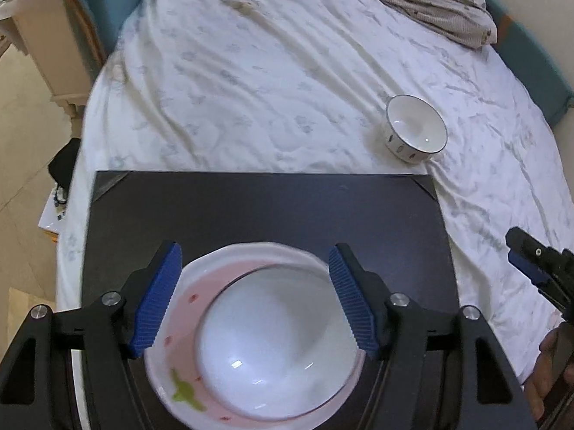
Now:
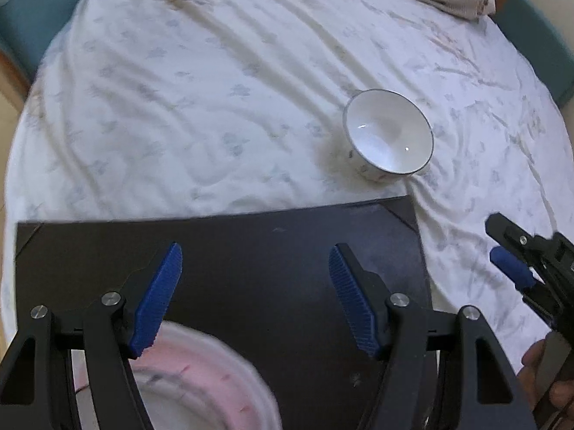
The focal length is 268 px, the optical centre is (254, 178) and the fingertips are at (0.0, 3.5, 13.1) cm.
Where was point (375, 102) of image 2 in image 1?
[405, 105]
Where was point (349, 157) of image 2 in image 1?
[389, 141]
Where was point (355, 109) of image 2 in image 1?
[391, 108]
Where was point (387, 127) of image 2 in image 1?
[413, 124]
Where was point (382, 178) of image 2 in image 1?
[411, 158]
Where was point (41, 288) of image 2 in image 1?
[119, 234]
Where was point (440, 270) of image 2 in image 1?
[455, 231]
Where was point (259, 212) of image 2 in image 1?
[328, 173]
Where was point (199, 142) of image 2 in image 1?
[278, 120]
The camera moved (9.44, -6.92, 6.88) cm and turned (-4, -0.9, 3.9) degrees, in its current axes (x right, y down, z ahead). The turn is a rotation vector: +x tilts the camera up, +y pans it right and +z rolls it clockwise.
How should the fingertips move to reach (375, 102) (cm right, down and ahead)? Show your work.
Match in image 1: (405, 105)
Lens distortion: too large to triangulate
Depth by eye ≈ 29.1 cm
Right of the camera ≈ 14.5 cm
Down from the camera ≈ -9.1 cm
From the fingertips = (right, down, depth) - fingertips = (14.5, -9.1, 29.1) - (0.0, 3.5, 13.1) = (14.5, -12.6, 16.0) cm
Between the fingers? no
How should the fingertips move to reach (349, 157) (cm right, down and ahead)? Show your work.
Match in image 1: (389, 141)
Lens distortion: too large to triangulate
Depth by eye ≈ 28.5 cm
Right of the camera ≈ 10.6 cm
Down from the camera ≈ -2.3 cm
From the fingertips = (right, down, depth) - fingertips = (10.6, -2.3, 28.5) - (0.0, 3.5, 13.1) = (10.6, -5.8, 15.4) cm
Between the fingers? no
